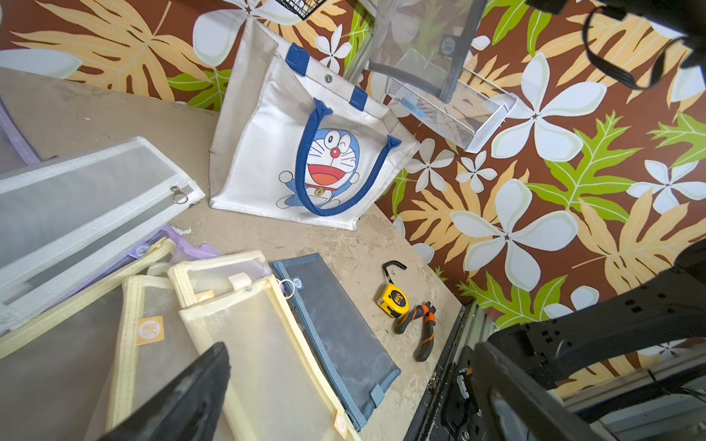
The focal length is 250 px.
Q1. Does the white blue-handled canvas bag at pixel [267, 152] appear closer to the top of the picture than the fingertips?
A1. yes

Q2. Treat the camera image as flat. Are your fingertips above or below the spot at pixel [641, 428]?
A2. above

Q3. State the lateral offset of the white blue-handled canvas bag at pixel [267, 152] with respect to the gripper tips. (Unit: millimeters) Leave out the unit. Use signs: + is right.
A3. -123

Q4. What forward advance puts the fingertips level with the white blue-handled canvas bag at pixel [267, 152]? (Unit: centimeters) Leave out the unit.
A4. 30.1

